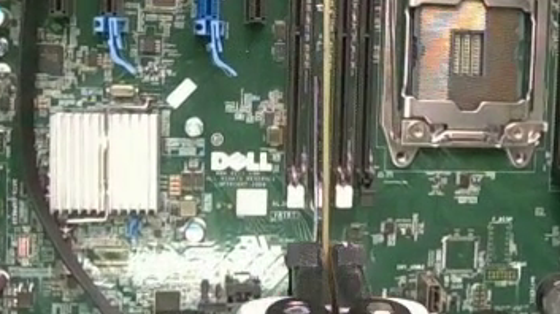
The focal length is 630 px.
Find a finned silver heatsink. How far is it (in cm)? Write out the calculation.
Position in the image: (103, 154)
Edges: (49, 163), (157, 163)
Apparent size = 157 - 49 = 108 px
Physical size ≈ 4.4 cm
Distance from the camera = focal length · physical size / apparent size = 630 · 4.4 / 108 = 25.7 cm
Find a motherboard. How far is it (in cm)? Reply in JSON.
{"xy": [302, 35], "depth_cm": 27.4}
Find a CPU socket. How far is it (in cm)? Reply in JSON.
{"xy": [464, 40], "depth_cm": 28.1}
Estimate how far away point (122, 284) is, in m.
0.272
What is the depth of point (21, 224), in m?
0.267
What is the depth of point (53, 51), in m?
0.265
